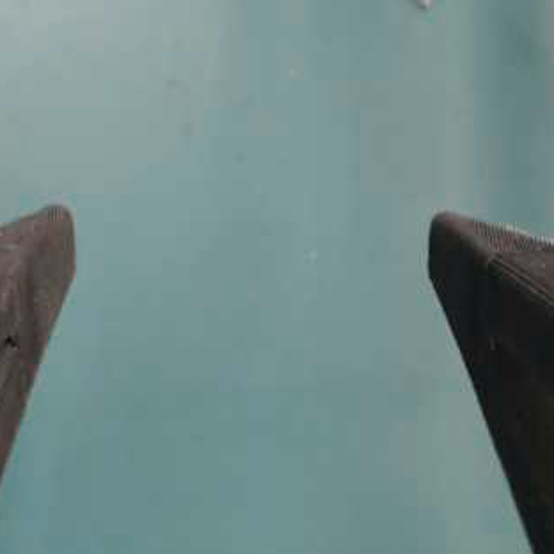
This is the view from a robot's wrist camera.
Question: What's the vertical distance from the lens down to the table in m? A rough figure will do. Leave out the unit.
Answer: 0.24

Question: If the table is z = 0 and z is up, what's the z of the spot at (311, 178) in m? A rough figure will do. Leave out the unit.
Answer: 0.00

